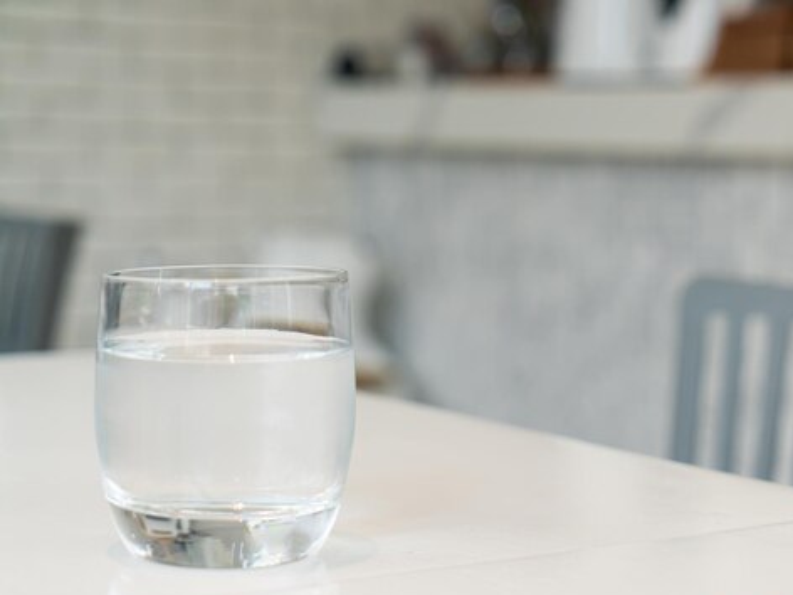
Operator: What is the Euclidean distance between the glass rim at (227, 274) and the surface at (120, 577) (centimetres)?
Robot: 11.7 cm
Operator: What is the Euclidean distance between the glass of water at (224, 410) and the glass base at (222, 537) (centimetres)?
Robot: 4.0 cm
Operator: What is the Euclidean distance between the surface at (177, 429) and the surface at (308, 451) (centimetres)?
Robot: 4.0 cm
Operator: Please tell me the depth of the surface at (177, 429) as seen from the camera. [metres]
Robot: 0.783 m
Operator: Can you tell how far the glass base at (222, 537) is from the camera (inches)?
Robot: 31.3 in
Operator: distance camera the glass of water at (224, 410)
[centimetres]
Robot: 78.2 cm
